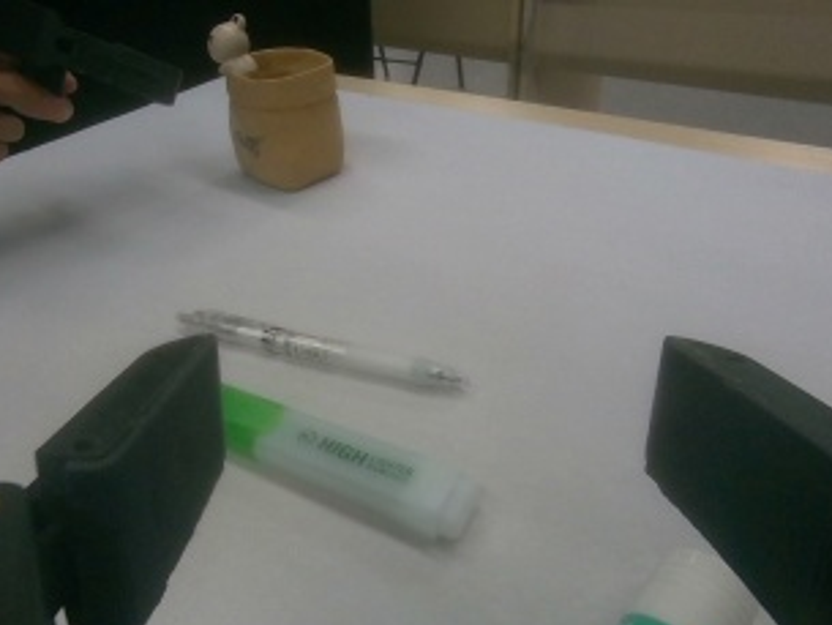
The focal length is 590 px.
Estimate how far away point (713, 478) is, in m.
0.082
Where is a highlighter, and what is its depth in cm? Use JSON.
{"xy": [350, 465], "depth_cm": 20.7}
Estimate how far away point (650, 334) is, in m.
0.267
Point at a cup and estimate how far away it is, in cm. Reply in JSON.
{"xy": [287, 115], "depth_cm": 37.9}
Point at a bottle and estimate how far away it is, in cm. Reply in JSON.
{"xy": [686, 615], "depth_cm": 14.5}
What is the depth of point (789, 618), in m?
0.070
